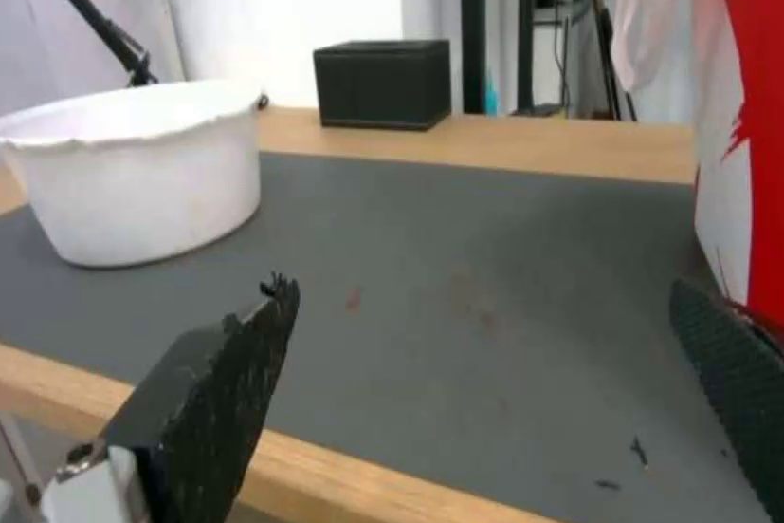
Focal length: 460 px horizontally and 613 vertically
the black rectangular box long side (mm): 224
